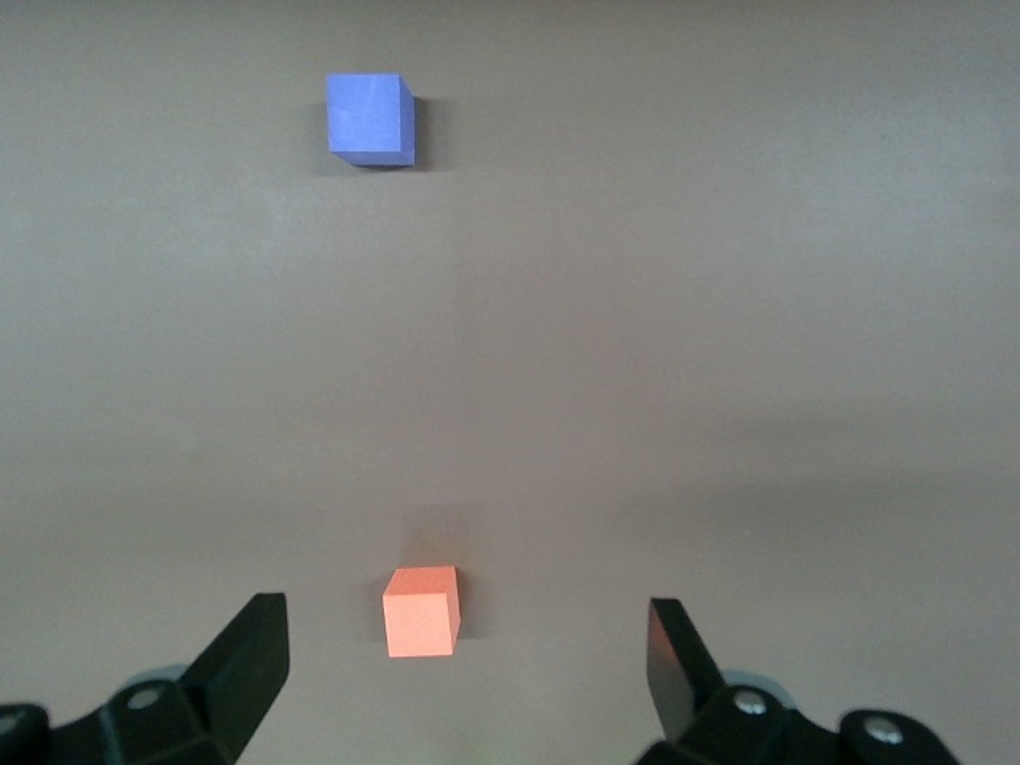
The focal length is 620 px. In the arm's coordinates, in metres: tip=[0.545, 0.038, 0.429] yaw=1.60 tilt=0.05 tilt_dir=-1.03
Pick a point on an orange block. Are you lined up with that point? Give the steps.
Orange block: pixel (423, 612)
Spot straight below the gripper: (516, 384)
Offset right in the picture ~ -0.089 m
Offset up in the picture ~ -0.205 m
Picture right, in the arm's axes = (cos(yaw), sin(yaw)) = (cos(1.60), sin(1.60)) = (-0.029, 1.000)
Picture up, in the arm's axes = (-sin(yaw), cos(yaw)) = (-1.000, -0.029)
Move = offset right * picture right + offset up * picture up = -0.089 * (-0.029, 1.000) + (-0.205) * (-1.000, -0.029) = (0.208, -0.083) m
Target = tip + move = (0.545, 0.038) + (0.208, -0.083) = (0.753, -0.045) m
Length of the move = sqrt(0.208**2 + (-0.083)**2) = 0.224 m
Lined up (within 0.02 m)? 0.224 >= 0.02, so no
